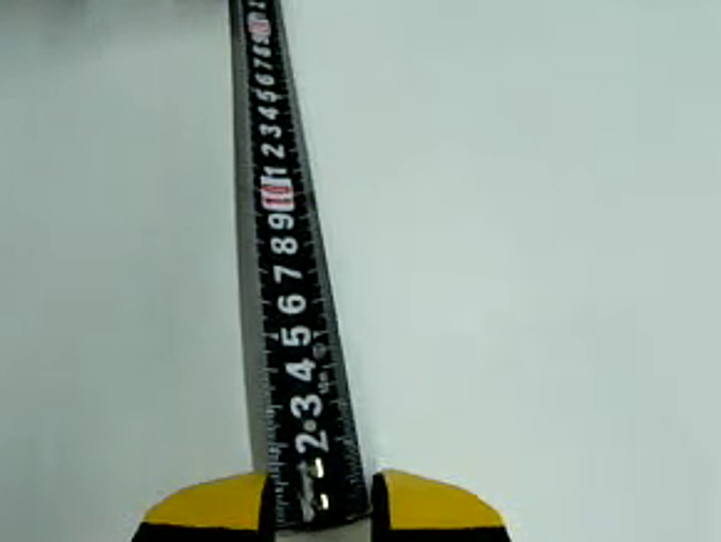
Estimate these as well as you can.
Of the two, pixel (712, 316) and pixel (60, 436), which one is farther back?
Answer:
pixel (712, 316)
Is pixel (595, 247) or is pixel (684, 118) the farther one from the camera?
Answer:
pixel (684, 118)
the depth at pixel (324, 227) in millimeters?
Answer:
172
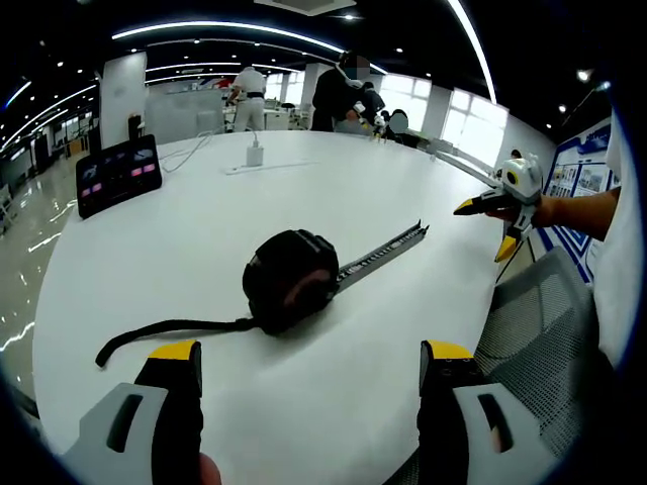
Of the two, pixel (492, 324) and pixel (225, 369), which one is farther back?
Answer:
pixel (492, 324)
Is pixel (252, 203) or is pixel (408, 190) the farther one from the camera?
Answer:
pixel (408, 190)
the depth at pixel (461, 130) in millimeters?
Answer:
3779
